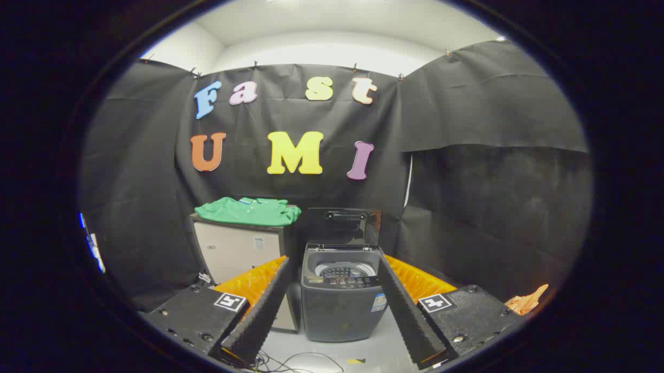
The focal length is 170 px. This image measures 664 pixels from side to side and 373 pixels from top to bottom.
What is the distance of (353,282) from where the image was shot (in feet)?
1.791

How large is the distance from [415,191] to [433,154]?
30.7 cm

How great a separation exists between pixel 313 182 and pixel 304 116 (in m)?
0.504

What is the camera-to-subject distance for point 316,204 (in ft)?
3.823

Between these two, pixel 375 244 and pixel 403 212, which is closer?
pixel 375 244

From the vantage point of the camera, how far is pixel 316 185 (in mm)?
1135

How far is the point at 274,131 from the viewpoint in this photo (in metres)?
1.021

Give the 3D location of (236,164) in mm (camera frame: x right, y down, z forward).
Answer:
(-636, -169, 1023)

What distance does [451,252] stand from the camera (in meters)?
0.687

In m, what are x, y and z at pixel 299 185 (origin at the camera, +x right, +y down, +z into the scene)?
(-0.208, -0.005, 1.118)

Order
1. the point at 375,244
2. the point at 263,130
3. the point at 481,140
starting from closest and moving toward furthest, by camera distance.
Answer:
the point at 481,140 < the point at 375,244 < the point at 263,130

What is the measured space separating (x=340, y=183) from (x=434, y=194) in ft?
1.987

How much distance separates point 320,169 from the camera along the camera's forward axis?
110.9cm

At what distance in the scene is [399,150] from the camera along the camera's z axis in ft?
3.647

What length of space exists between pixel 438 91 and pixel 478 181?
23.14 inches

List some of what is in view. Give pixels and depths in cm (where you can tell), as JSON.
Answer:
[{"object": "green shirt", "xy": [247, 211], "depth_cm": 59.8}, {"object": "pale floor", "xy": [377, 351]}, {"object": "washing machine", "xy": [341, 297], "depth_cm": 51.6}, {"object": "light-coloured cabinet", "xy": [236, 252], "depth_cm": 51.7}]

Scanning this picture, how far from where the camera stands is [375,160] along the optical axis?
3.807 feet

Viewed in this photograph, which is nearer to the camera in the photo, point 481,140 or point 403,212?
point 481,140
